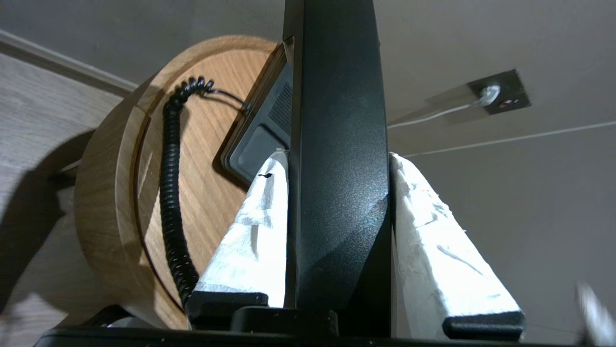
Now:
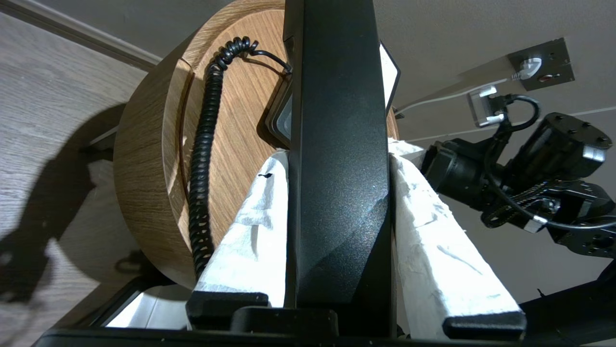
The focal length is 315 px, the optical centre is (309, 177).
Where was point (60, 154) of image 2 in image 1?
[27, 183]
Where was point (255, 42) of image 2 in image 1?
[210, 82]
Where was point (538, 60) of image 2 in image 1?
[495, 88]
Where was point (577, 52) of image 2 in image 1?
[530, 82]
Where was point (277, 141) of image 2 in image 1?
[233, 177]
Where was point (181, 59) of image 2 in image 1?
[137, 104]
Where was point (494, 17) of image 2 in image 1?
[450, 51]
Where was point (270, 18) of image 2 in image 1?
[230, 59]
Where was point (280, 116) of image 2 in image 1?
[235, 152]
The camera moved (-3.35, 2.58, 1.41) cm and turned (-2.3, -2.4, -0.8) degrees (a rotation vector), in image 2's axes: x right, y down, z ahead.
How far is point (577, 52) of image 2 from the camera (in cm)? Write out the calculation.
Match in image 1: (530, 82)
Lens distortion: small
Without the rotation = (530, 82) rotated by (2.3, 2.4, 0.8) degrees = (555, 68)
Parallax in x = 555 - 577 = -22 px
Pixels from centre = 555 - 309 = 246 px
Depth = (focal length · move right - pixels from centre · move ahead) / parallax = (315 · (-3.35) - 246 · 1.41) / (-22) = (-1055.25 - 346.86) / (-22) = -1402.11 / (-22) = 63.7 cm
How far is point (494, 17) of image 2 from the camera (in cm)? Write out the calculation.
Match in image 1: (450, 51)
Lens distortion: small
Without the rotation = (450, 51) rotated by (2.3, 2.4, 0.8) degrees = (471, 35)
Parallax in x = 471 - 494 = -23 px
Pixels from centre = 471 - 309 = 162 px
Depth = (focal length · move right - pixels from centre · move ahead) / parallax = (315 · (-3.35) - 162 · 1.41) / (-23) = (-1055.25 - 228.42) / (-23) = -1283.67 / (-23) = 55.8 cm
